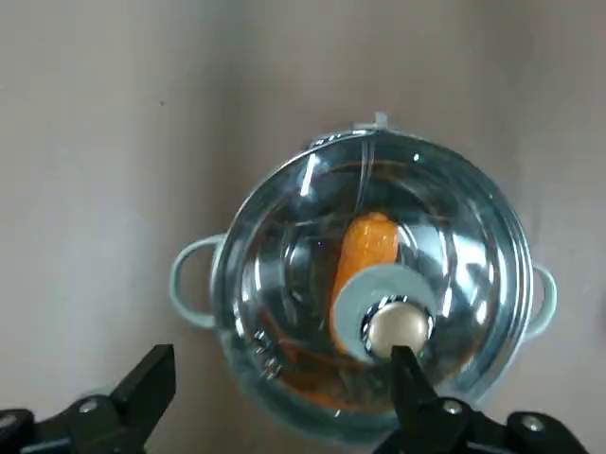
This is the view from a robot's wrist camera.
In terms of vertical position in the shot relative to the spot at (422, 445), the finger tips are further up.
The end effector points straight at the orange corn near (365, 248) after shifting 6 cm to the right and 2 cm up.
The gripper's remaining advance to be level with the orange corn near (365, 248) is 17 cm.
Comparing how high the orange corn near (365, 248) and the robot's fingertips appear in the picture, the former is higher.
